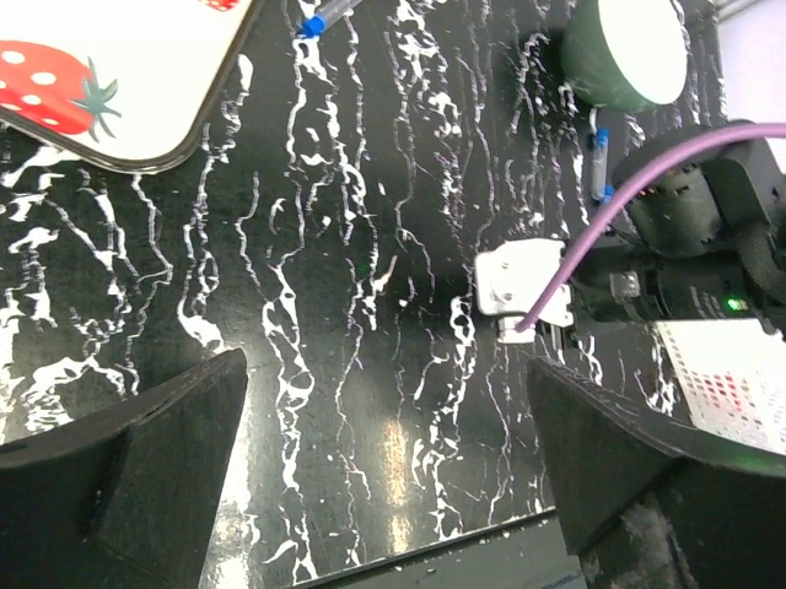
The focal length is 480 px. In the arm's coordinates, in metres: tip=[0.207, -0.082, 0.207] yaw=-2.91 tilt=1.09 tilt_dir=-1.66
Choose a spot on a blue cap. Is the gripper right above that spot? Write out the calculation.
Blue cap: at (315, 25)
Where the gripper would land: (233, 361)
Gap right in the image ≈ 0.045 m
Gap up in the image ≈ 0.262 m
Image right, in the arm's axes = (cos(yaw), sin(yaw)) = (cos(-2.91), sin(-2.91)) = (-0.973, -0.230)
Image up, in the arm's axes = (-sin(yaw), cos(yaw)) = (0.230, -0.973)
Move = gap right · image right + gap up · image up = 0.045 · (-0.973, -0.230) + 0.262 · (0.230, -0.973) = (0.016, -0.265) m
New position = tip + move = (0.207, -0.082) + (0.016, -0.265) = (0.223, -0.347) m
Length of the move = √(0.016² + (-0.265)²) = 0.265 m
Lined up (within 0.02 m)? 0.265 ≥ 0.02, so no
